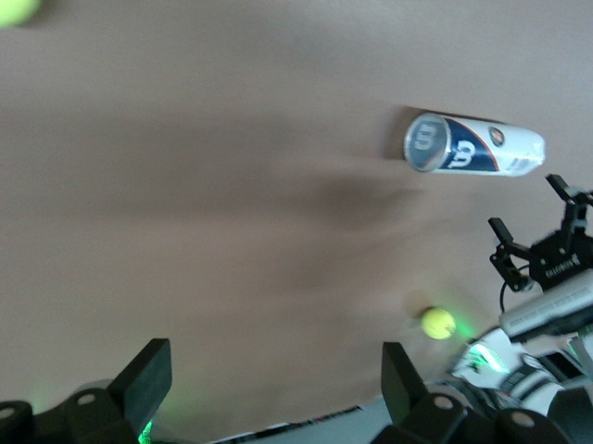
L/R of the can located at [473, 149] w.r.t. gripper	Right.
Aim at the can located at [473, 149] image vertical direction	Up.
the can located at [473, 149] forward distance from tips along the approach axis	0.307 m.
